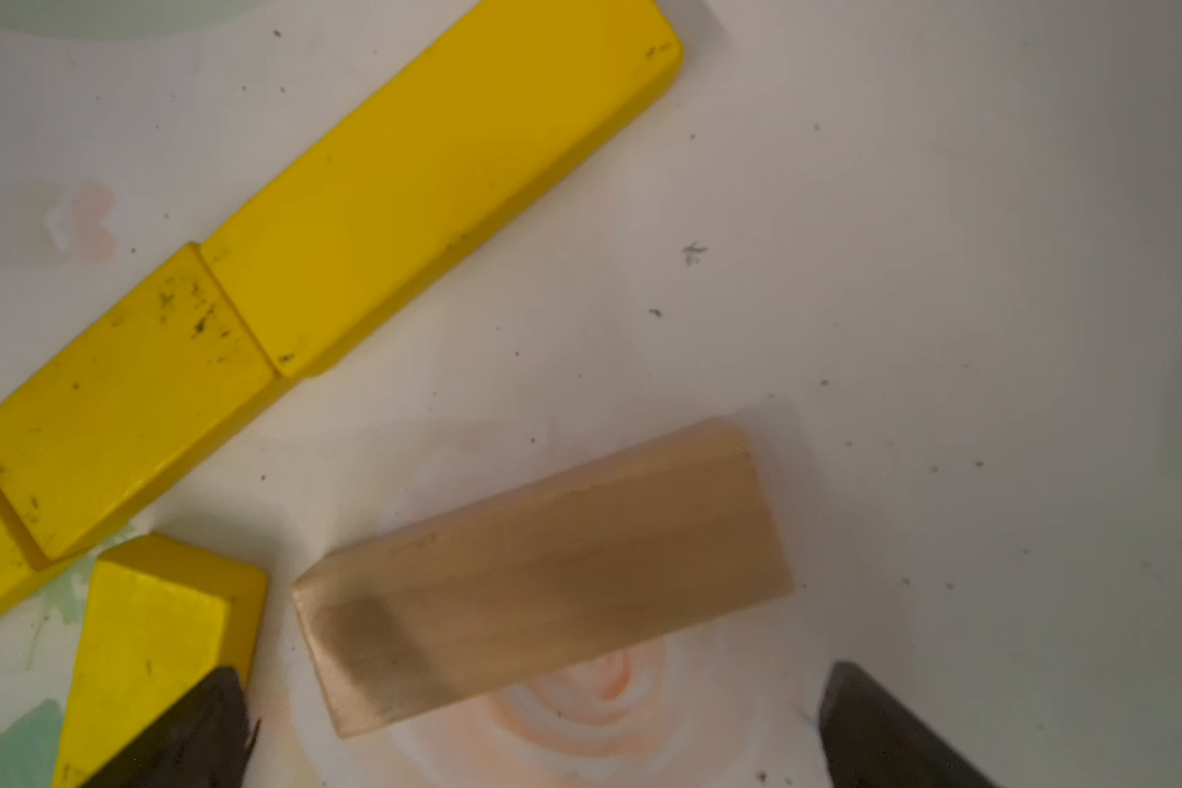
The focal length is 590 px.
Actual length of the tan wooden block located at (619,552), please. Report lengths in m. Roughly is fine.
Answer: 0.09 meters.
